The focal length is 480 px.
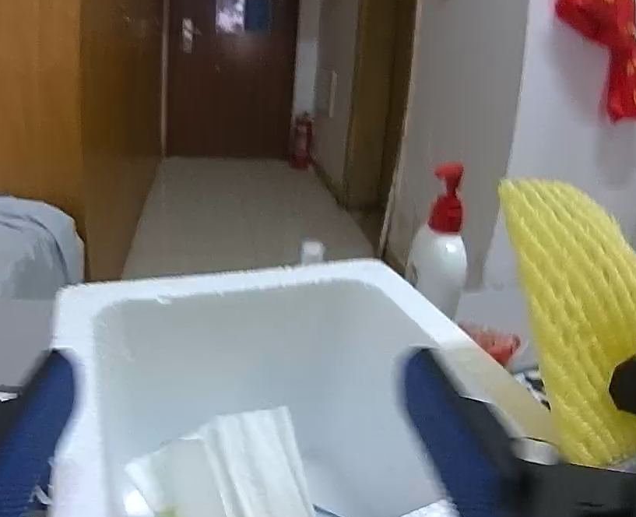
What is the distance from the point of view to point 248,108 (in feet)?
12.139

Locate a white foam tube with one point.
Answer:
(198, 499)

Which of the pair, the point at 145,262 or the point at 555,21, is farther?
the point at 145,262

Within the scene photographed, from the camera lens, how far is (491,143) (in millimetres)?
1478

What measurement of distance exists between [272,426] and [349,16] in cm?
301.1

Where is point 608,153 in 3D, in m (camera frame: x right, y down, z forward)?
(1.059, -0.343, 1.467)

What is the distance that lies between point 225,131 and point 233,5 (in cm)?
102.8

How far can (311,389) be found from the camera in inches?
10.68

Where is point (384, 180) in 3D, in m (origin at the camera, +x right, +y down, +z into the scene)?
(0.379, -0.428, 2.639)

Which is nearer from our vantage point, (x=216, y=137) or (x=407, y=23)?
(x=407, y=23)

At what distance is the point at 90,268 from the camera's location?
1395mm

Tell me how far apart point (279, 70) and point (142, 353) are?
3.735 metres

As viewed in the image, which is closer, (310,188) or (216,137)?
(310,188)

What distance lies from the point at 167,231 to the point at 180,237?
0.106 metres

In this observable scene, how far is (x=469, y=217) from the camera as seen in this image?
1.637 metres

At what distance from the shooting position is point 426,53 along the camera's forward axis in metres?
1.868

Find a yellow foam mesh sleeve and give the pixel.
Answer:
(585, 328)

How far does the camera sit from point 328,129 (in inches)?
131.69

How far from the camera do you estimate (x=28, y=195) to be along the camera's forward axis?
1.226 metres
